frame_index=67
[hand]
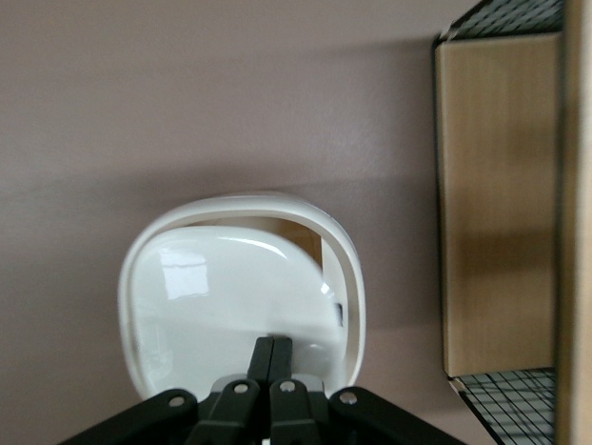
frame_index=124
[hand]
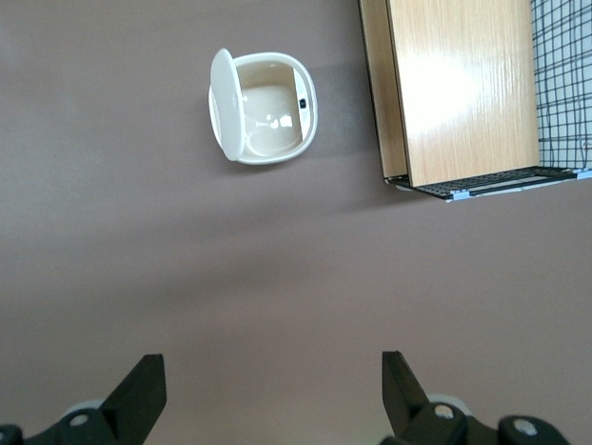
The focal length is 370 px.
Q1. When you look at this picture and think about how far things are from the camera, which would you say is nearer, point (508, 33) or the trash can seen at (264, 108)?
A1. point (508, 33)

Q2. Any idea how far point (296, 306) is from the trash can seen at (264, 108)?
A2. 33.4 centimeters

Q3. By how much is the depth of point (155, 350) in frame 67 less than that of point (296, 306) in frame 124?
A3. 44.7 centimeters

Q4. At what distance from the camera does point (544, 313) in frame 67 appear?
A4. 32.9 centimeters

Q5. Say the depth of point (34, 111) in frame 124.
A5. 58.5 centimeters

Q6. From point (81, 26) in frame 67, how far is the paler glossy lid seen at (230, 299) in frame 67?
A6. 27.1 centimeters

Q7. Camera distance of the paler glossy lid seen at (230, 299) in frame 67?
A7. 18.5 centimeters

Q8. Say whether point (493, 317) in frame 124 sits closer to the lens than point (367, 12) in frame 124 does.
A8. no

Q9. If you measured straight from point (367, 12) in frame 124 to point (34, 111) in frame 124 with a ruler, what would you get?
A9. 54.3 centimeters

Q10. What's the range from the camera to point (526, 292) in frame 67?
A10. 32.5 centimeters

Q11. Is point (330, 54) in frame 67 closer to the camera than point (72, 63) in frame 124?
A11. yes

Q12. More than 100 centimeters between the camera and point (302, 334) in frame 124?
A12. no

